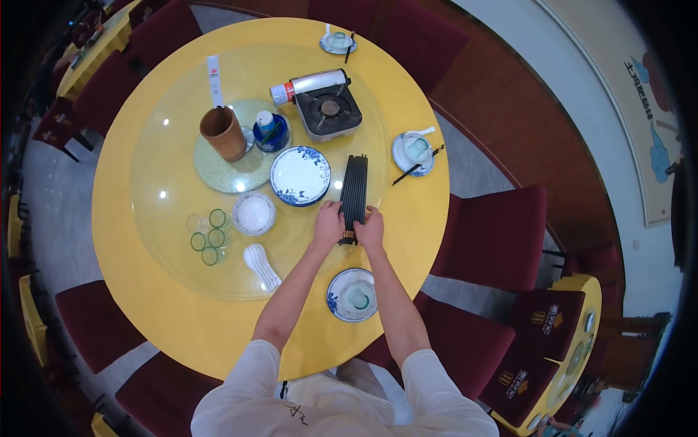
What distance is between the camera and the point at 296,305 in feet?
1.380

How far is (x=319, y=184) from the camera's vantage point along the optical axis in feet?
1.931

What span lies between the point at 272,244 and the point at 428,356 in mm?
494

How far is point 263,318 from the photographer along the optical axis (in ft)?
1.253

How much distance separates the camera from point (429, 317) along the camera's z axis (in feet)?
2.885

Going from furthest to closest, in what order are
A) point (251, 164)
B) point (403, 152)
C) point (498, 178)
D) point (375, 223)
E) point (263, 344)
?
point (498, 178) > point (403, 152) > point (251, 164) > point (375, 223) > point (263, 344)

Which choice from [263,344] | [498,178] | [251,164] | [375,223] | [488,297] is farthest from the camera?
[498,178]

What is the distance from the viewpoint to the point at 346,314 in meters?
0.597

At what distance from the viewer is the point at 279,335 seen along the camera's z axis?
366mm

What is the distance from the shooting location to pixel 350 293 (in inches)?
23.50

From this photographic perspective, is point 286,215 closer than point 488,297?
Yes

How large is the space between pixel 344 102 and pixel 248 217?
0.431 meters

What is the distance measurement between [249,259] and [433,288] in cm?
133.6

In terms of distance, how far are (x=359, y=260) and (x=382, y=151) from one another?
1.142 feet

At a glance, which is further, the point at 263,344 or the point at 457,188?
the point at 457,188

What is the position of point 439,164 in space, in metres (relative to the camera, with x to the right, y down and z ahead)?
(0.329, -0.184, 0.739)

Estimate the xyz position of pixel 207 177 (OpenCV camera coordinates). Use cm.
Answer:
(-42.6, -11.6, 58.6)

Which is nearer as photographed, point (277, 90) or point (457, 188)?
point (277, 90)

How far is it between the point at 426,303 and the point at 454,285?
699 mm

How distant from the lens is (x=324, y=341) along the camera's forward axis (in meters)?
0.601

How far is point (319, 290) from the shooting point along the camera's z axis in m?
0.622

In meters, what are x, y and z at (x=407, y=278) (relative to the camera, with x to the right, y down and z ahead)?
(0.185, 0.192, 0.658)

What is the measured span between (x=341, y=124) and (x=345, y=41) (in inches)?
19.66
